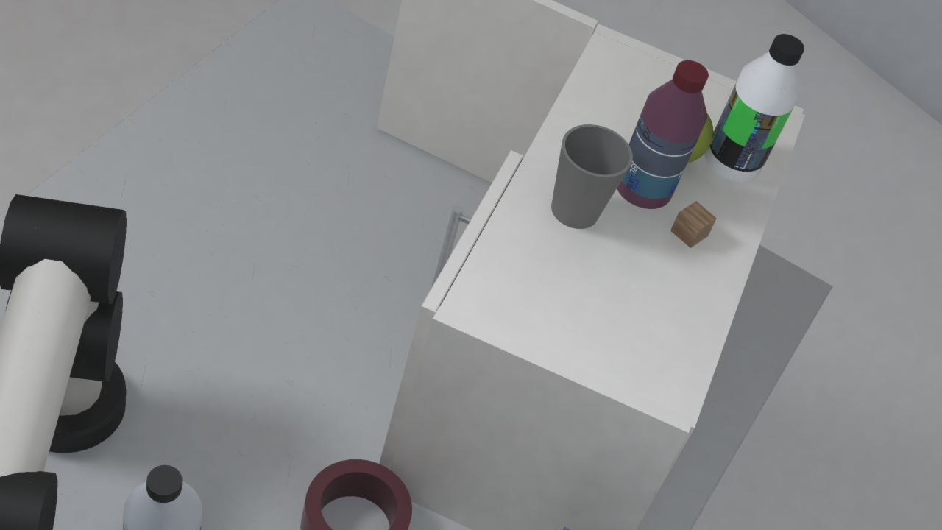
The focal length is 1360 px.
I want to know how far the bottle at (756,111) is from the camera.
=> 4.3 feet
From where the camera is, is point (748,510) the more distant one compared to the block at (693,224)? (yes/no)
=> Yes
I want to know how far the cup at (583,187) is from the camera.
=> 4.1 feet
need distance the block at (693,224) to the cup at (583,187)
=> 0.4 feet
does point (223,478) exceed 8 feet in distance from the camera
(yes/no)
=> No
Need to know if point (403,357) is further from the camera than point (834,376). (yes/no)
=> No
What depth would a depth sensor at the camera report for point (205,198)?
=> 5.3 feet
